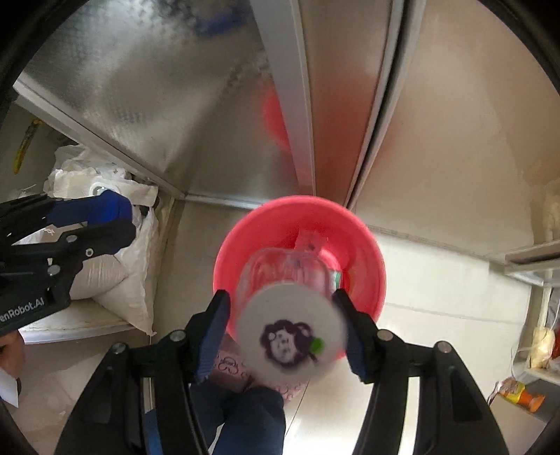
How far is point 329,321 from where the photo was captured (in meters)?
0.087

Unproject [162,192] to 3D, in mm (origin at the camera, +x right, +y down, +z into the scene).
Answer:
(-288, -108, 447)

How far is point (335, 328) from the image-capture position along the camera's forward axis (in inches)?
3.38

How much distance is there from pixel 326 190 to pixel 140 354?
278mm

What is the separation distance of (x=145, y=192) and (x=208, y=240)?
0.647 feet

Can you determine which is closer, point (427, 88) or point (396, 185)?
point (427, 88)

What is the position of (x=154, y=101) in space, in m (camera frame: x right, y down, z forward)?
(-0.120, -0.127, 0.143)

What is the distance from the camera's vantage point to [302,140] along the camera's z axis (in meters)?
0.156

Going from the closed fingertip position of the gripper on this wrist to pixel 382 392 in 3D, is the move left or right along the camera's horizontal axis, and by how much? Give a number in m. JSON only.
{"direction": "right", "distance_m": 0.029}

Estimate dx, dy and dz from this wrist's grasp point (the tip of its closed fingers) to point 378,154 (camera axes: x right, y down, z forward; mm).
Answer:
(85, -110, 37)

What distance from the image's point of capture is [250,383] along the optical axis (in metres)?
0.401

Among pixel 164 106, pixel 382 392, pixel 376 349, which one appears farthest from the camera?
pixel 164 106

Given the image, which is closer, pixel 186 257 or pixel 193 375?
pixel 193 375

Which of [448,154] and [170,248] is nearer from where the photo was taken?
[448,154]

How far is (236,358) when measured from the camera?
41.5 centimetres

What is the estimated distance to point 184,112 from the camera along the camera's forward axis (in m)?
0.162

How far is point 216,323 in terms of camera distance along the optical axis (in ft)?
0.281

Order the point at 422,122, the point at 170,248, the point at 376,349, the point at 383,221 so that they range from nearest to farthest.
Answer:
the point at 376,349 < the point at 422,122 < the point at 383,221 < the point at 170,248

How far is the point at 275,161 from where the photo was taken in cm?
23.6

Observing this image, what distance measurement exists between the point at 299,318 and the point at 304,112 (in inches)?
4.82

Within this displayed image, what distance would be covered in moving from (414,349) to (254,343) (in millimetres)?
69

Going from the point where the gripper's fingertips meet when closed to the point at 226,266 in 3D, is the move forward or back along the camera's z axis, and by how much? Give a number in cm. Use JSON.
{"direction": "forward", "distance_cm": 13.5}

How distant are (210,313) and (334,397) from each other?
0.494 meters

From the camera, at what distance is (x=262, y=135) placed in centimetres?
18.5

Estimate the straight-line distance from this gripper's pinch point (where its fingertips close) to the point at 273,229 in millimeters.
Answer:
199

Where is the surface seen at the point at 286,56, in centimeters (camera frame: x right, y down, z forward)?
(0.3, -9.2, 7.9)
